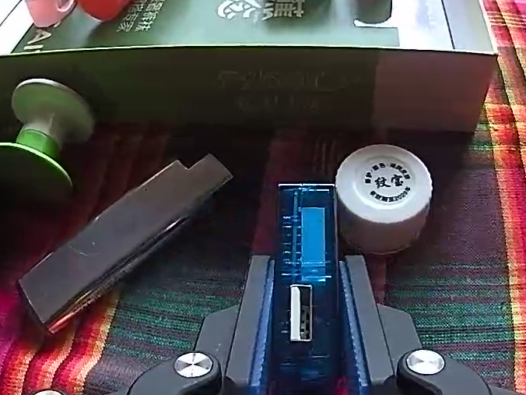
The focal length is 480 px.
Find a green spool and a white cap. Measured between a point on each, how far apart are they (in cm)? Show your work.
Green spool: at (40, 135), depth ≈ 14.1 cm
White cap: at (383, 201), depth ≈ 12.5 cm
Offset in the image plane ≈ 10.9 cm
Depth offset = 14.1 - 12.5 = 1.6 cm
Total distance = sqrt(offset in the image plane^2 + depth offset^2) = sqrt(10.9^2 + 1.6^2) = 11.0 cm
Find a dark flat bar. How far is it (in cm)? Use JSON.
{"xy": [118, 243], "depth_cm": 12.9}
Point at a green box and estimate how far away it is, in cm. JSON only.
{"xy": [194, 85], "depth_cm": 15.2}
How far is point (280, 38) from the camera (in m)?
0.20
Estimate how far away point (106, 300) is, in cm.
12.8
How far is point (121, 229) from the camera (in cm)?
13.3
